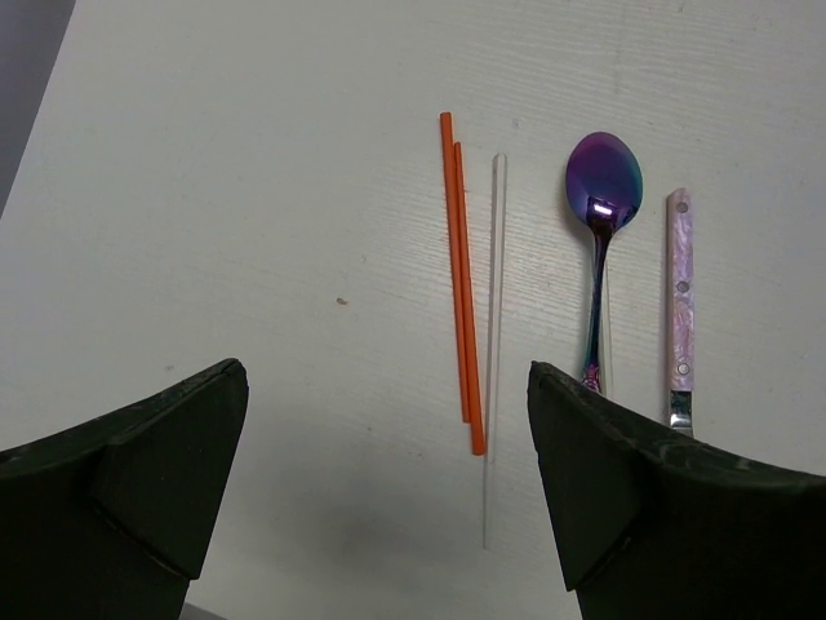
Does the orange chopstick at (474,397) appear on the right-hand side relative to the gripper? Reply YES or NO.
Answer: YES
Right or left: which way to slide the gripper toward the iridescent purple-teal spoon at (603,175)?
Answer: right
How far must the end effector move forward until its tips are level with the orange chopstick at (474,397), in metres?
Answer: 0.069
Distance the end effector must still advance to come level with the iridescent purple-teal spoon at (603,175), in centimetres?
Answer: 15.9
